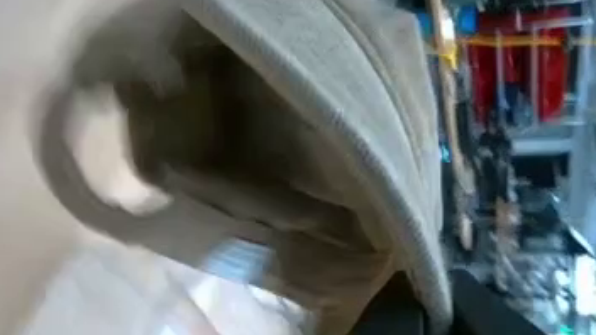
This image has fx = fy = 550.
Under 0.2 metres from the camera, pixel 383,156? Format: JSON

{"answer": true}

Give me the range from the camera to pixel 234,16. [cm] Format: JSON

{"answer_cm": 8.9}

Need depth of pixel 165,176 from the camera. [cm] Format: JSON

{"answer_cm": 14.9}

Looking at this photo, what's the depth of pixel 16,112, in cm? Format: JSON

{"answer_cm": 29.6}

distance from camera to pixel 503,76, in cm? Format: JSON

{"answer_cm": 512.3}

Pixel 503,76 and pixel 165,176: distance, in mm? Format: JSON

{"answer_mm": 5445}

